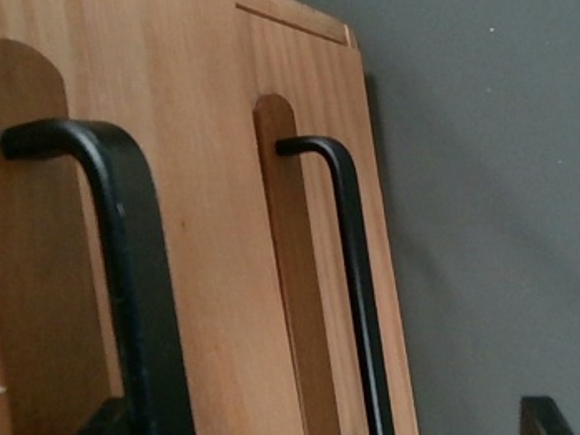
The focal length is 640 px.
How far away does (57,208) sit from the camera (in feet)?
0.527

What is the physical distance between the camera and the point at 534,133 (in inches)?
13.83

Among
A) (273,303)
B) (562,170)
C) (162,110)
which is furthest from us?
(562,170)

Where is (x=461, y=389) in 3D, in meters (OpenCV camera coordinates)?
(0.105, 0.105, 0.387)

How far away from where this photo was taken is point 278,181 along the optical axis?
27.8 cm

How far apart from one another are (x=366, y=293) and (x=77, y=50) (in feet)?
0.526

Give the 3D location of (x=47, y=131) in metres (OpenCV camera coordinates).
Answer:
(-0.051, -0.018, 0.142)

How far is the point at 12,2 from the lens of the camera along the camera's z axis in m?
0.162

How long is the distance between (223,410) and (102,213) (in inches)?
4.22

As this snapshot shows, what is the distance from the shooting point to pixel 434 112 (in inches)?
14.93

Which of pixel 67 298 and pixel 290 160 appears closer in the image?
pixel 67 298

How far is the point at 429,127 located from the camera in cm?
38.1

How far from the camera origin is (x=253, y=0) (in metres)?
0.286

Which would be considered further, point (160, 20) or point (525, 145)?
point (525, 145)

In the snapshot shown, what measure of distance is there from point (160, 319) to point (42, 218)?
4.1 centimetres

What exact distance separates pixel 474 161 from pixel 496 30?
77mm

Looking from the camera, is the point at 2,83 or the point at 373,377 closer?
the point at 2,83

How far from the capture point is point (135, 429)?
0.134m

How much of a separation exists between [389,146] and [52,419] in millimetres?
285

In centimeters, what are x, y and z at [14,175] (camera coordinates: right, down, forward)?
(-6.2, -1.0, 15.2)

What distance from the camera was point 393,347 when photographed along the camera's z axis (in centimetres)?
37.9

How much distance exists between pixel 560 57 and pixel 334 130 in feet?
0.440

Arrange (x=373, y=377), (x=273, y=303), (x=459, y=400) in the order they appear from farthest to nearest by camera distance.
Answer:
(x=459, y=400) → (x=373, y=377) → (x=273, y=303)
